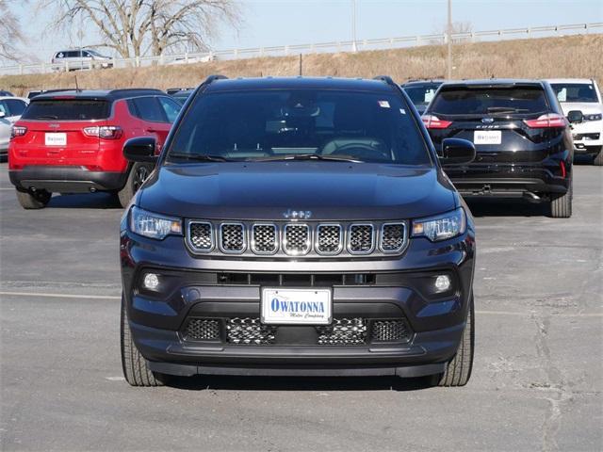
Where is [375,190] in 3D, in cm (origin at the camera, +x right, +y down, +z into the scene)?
(36, -17, 545)

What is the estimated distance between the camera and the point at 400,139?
6.51m

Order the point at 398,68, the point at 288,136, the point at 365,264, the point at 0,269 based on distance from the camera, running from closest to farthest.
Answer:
the point at 365,264 < the point at 288,136 < the point at 0,269 < the point at 398,68

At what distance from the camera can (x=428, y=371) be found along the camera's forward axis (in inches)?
208

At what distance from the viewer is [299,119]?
21.8 ft

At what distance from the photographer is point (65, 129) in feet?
47.6

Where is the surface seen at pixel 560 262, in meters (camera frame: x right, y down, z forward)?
(2.37, 0.33, 10.21)

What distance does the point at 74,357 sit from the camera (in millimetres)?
6504

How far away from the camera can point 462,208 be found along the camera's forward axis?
5543 mm

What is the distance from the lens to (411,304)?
5.06 meters

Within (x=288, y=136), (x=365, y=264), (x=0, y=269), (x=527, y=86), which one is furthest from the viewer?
(x=527, y=86)

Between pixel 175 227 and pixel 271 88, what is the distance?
2013mm

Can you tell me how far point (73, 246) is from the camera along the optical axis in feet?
37.8

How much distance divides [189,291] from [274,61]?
72834mm

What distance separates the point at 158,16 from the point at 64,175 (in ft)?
197

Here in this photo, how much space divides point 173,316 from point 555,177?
8399 millimetres

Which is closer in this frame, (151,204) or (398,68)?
(151,204)

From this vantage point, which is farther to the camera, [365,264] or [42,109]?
[42,109]

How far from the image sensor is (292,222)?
5.10 m

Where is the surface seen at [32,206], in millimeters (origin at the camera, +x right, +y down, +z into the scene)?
(-3648, -262, 15109)

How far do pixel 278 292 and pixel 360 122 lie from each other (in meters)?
1.93

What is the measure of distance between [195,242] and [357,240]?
75 centimetres

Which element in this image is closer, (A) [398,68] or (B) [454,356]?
(B) [454,356]
